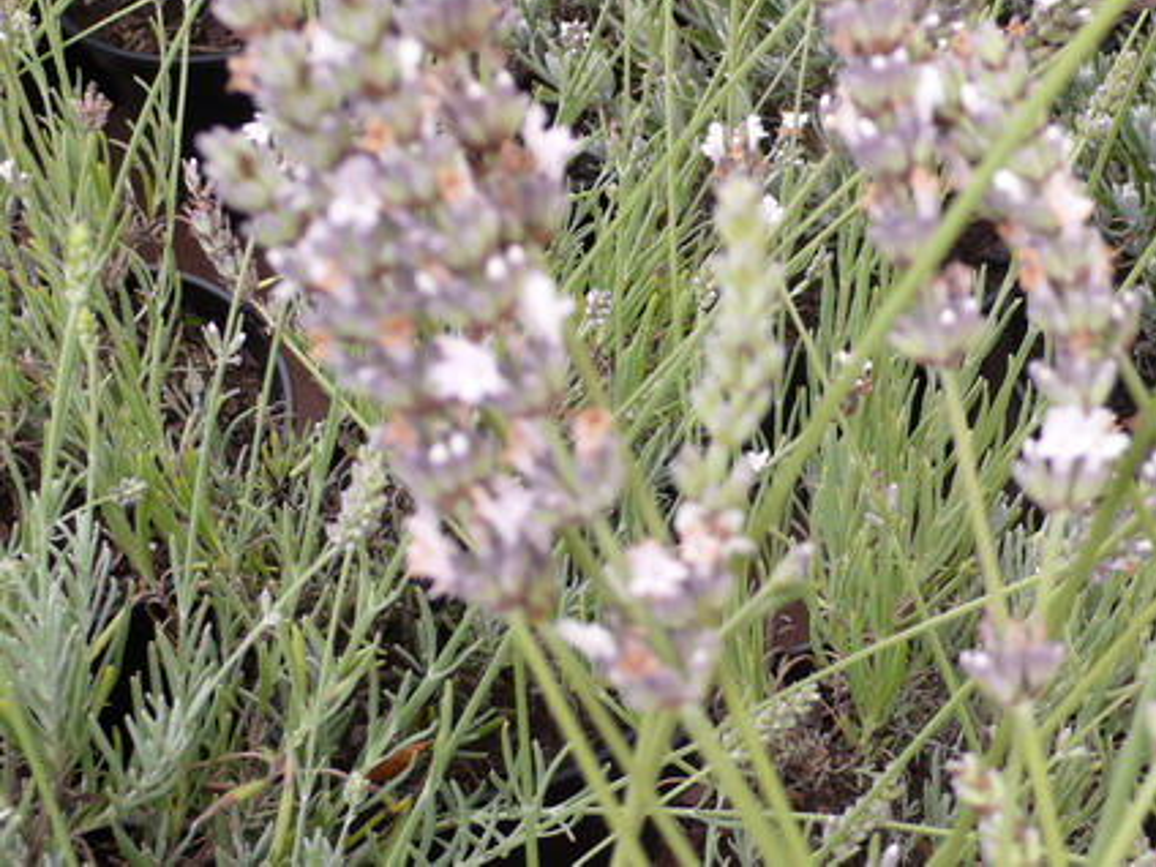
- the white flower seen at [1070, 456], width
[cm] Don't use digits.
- One centimetre
